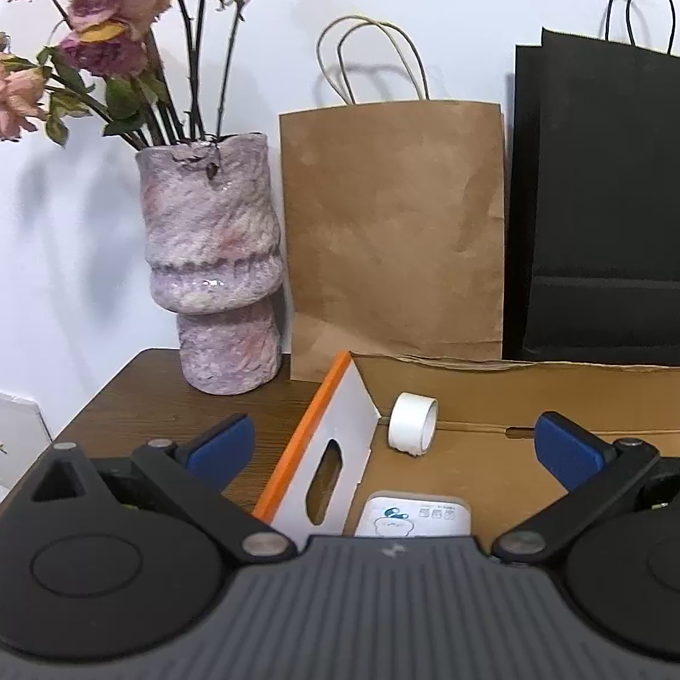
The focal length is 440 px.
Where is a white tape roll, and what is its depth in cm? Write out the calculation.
Pixel: (413, 420)
Edges: (405, 452), (419, 396)
Apparent size = sqrt((419 - 405)^2 + (452 - 396)^2) = 58 px
Real size: about 4.4 cm
Distance from the camera = focal length * real size / apparent size = 440 * 4.4 / 58 = 33.4 cm
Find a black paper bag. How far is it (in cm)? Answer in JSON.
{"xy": [644, 184], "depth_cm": 30.9}
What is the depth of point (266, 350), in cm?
42.1
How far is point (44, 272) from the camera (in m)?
0.495
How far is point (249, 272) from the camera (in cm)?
36.7
